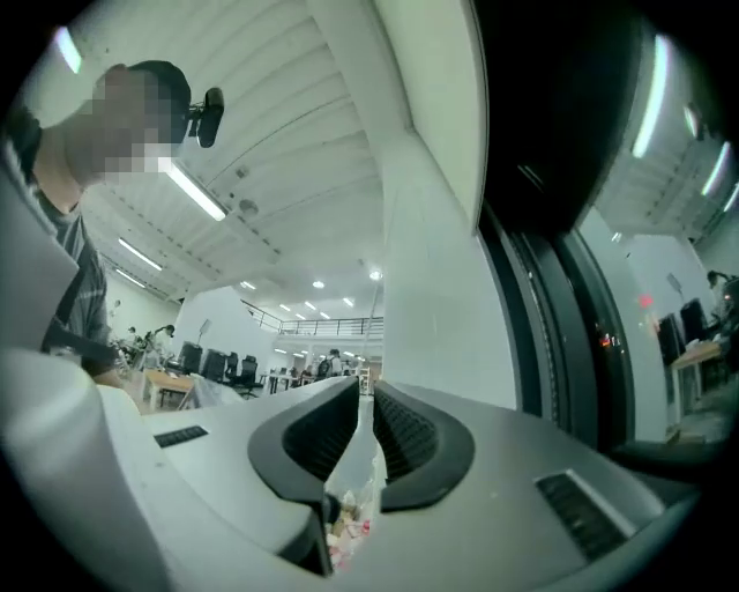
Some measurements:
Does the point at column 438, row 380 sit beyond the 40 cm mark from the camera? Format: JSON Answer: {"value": false}
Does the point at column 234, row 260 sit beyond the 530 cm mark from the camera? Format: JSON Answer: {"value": false}
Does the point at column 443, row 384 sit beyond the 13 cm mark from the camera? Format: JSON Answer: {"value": true}
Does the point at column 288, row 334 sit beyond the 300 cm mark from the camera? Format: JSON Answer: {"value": true}
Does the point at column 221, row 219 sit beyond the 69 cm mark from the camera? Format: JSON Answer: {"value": true}
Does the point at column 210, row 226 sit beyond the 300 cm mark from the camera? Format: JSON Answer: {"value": false}
